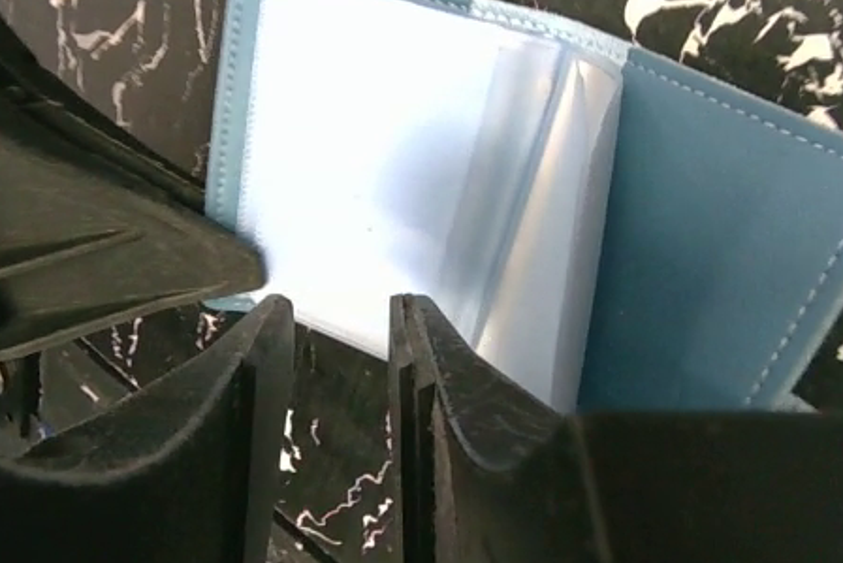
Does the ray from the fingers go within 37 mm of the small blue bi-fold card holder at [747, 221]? nope
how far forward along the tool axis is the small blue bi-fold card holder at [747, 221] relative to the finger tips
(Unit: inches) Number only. 0.3
